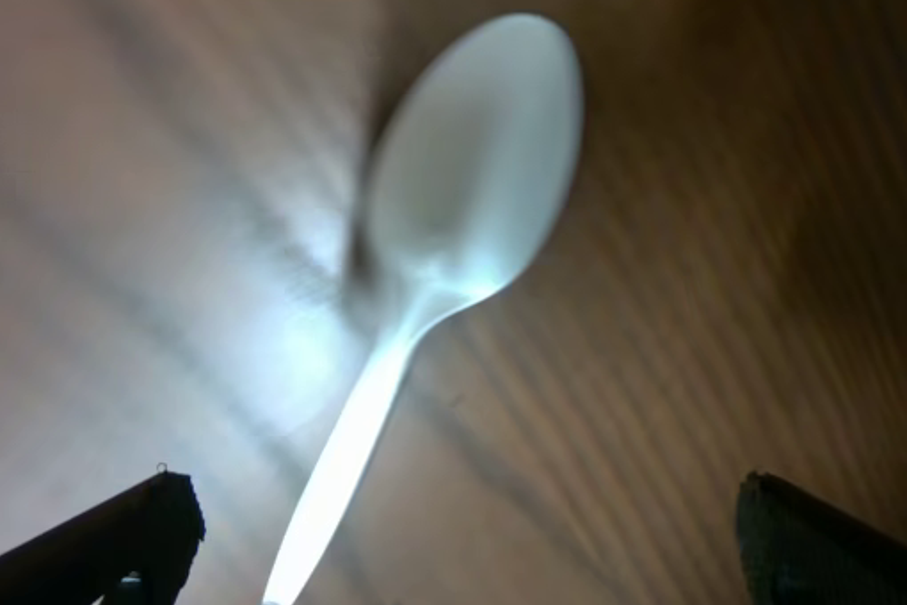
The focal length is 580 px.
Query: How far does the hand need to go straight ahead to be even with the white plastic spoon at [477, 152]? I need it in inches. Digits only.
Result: 1.9
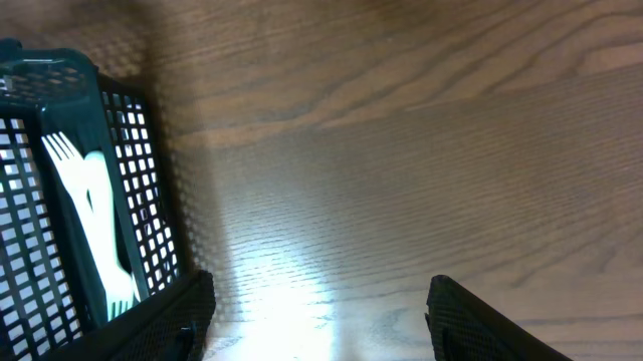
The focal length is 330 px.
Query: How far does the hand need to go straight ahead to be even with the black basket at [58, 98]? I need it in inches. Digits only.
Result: 8.1
